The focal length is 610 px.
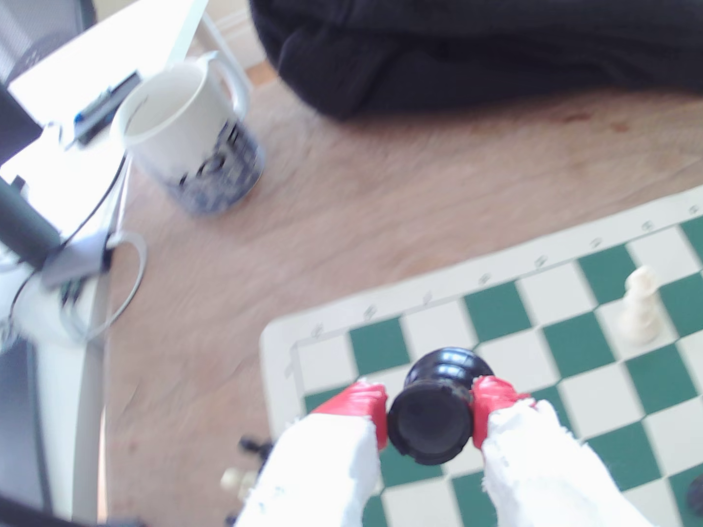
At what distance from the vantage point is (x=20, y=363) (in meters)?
0.470

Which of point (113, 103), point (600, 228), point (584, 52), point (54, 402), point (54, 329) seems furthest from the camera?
point (113, 103)

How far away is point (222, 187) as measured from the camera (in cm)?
46.0

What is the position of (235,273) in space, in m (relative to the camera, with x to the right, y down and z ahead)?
(-0.087, 0.007, 0.438)

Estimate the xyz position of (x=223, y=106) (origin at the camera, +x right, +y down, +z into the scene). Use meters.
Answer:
(-0.100, -0.120, 0.434)

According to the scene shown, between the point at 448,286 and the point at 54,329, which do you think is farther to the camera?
the point at 54,329

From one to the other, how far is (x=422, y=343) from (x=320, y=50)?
0.228 m

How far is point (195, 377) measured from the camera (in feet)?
1.308

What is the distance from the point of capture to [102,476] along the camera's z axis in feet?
1.364

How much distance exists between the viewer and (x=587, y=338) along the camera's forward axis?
1.042 ft

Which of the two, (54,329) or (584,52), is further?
(54,329)

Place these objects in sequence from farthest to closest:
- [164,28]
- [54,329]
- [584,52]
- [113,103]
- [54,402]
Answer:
1. [164,28]
2. [113,103]
3. [54,329]
4. [54,402]
5. [584,52]

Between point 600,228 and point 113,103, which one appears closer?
point 600,228

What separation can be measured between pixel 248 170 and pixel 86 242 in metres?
0.195

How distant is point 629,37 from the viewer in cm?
37.3

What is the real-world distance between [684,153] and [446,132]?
0.594ft

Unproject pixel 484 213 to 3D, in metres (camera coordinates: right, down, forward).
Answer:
(0.087, -0.033, 0.391)

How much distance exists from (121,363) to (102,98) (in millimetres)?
429

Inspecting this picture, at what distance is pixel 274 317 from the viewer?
0.402 metres

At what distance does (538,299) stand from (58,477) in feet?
1.264

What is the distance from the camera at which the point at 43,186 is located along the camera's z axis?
65.4 cm

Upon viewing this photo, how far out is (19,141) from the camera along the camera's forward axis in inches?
18.86

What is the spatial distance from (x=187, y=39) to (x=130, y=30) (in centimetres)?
16.6
